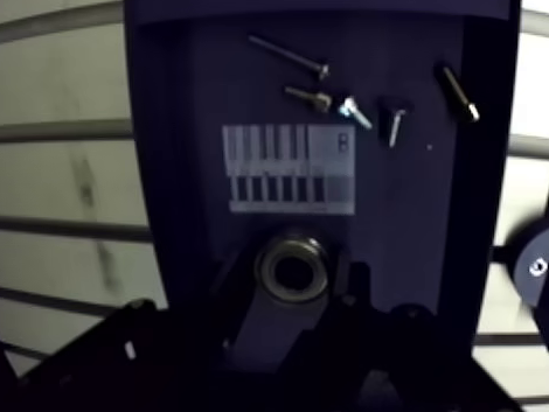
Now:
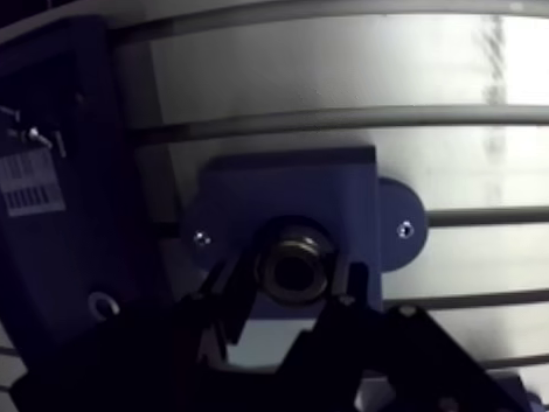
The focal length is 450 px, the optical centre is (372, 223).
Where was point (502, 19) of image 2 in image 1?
out of view
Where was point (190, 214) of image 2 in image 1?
[537, 239]
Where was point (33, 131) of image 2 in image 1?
[347, 101]
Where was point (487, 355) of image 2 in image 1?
out of view
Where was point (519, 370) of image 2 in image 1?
out of view
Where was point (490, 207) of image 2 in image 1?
out of view
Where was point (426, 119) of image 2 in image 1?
out of view
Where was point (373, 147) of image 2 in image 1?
out of view
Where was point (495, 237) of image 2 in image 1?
out of view
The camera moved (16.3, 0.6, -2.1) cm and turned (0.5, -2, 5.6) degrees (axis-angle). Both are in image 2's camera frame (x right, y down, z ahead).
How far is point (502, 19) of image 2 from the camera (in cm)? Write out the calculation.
Same point in image 1: out of view, so can't triangulate
Depth ≈ 17.1 cm
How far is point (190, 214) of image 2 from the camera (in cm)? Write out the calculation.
Same point in image 1: (537, 239)
Lens distortion: too large to triangulate
Depth ≈ 19.9 cm
